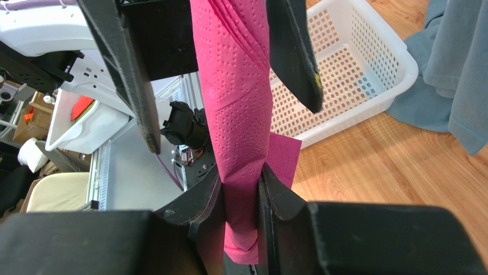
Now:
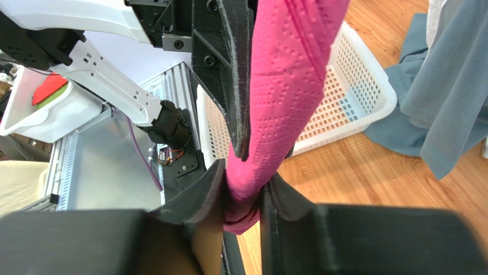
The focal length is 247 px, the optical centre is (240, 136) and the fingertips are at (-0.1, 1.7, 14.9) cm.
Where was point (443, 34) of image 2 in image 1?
out of view
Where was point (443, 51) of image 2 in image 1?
[460, 2]
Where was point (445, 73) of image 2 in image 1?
[465, 27]
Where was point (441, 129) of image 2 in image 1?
[466, 95]
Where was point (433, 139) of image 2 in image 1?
[459, 108]
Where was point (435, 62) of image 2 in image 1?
[453, 16]
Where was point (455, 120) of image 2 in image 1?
[480, 81]
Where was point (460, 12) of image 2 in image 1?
out of view
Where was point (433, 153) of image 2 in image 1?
[462, 125]
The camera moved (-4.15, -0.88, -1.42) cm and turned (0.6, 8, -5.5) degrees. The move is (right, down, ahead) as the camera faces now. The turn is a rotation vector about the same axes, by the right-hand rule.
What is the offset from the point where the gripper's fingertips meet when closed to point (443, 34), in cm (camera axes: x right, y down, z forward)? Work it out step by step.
Match in image 1: out of view, so can't triangulate
Depth ≈ 24.7 cm
Right of the camera ≈ 20.6 cm
Down from the camera ≈ -10.3 cm
Offset = (right, down, depth) − fingertips = (20.6, -10.3, 24.7) − (-0.1, 1.7, 14.9) = (20.7, -12.0, 9.8) cm
If I closed now, would that point be between the fingertips? no
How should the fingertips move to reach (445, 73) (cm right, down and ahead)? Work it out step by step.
Match in image 1: (465, 27)
Lens distortion: small
Without the rotation = (465, 27) rotated by (-0.6, -8, 5.5) degrees = (416, 60)
Disparity in x = 416 − 445 = -29 px
Pixels from centre = 416 − 240 = 176 px
Depth = (focal length × move right − pixels from centre × move ahead) / disparity = (247 × (-4.15) − 176 × (-1.42)) / (-29) = (-1025.05 − (-249.92)) / (-29) = -775.13 / (-29) = 26.7 cm
Right of the camera ≈ 22.4 cm
Down from the camera ≈ -6.9 cm
Offset = (right, down, depth) − fingertips = (22.4, -6.9, 26.7) − (-0.1, 1.7, 14.9) = (22.5, -8.6, 11.8) cm
If I closed now, would that point be between the fingertips? no
